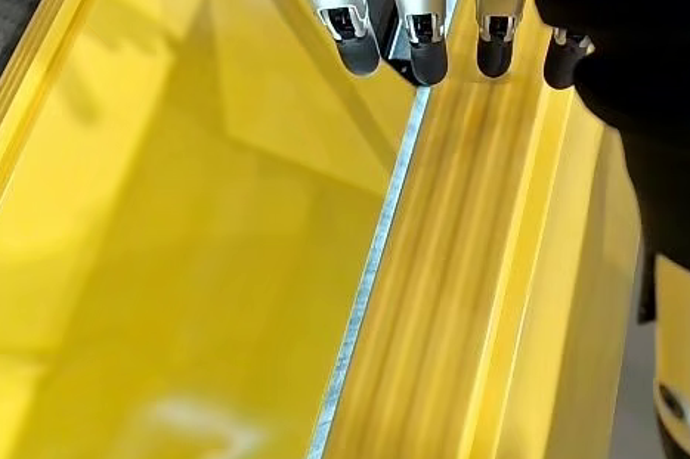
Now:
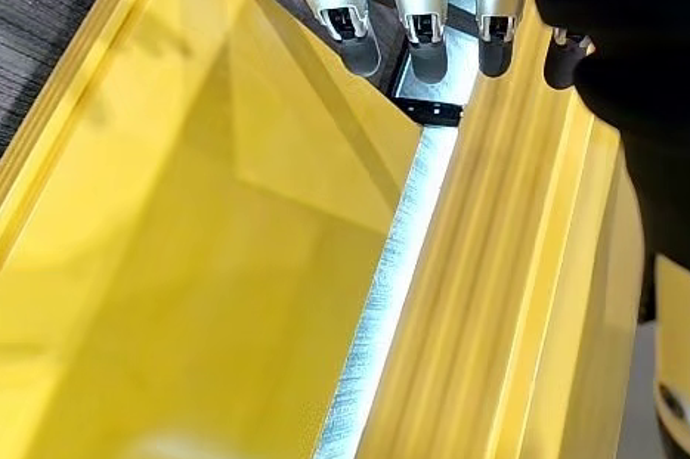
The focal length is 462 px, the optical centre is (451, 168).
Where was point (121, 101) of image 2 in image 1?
[99, 55]
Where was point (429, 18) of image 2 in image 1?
on the gripper
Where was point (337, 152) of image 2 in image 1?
[330, 112]
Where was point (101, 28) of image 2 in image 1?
out of view
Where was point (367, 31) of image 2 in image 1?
on the gripper
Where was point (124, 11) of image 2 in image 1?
out of view
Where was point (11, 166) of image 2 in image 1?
out of view
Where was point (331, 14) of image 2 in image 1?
on the gripper
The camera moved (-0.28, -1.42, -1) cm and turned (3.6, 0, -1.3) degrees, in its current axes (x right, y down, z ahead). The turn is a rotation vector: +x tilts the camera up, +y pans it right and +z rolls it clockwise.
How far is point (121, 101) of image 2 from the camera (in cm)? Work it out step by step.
In image 1: (99, 55)
Lens distortion: small
Without the rotation = (99, 55) rotated by (-3.6, 0, 1.3) degrees = (106, 78)
Shift in y = 78 - 101 = -23 px
Pixels from centre = 78 - 168 = -90 px
Depth = (focal length × move down - pixels from centre × move ahead) / shift = (462 × (-1.42) - (-90) × (-1)) / (-23) = (-656.04 - 90) / (-23) = -746.04 / (-23) = 32.4 cm
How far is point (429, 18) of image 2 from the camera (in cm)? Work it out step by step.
In image 1: it moves with the camera, so can't triangulate
Depth ≈ 14.8 cm
